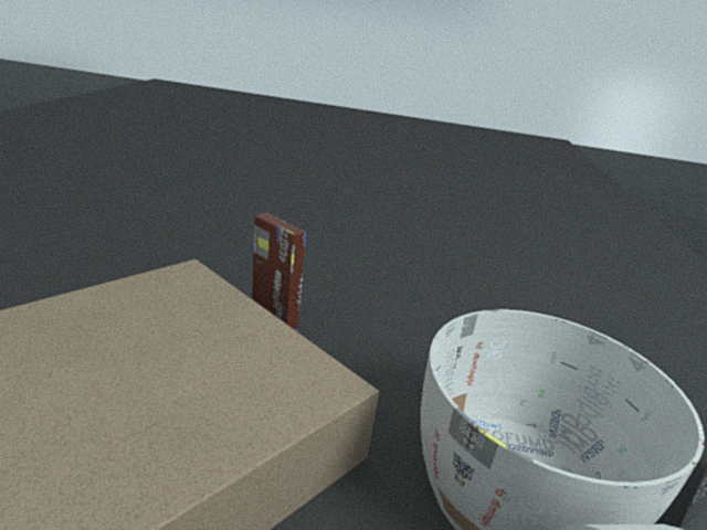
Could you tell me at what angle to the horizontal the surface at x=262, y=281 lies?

90°.

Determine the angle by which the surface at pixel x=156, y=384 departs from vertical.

90°.

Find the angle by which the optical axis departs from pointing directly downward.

64°.

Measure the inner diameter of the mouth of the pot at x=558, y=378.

11 cm.

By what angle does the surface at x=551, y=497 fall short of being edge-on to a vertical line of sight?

2°.

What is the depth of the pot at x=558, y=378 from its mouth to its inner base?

6 cm.

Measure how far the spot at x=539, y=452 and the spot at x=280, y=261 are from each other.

18 cm.

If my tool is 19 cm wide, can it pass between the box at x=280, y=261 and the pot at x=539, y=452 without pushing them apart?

No.

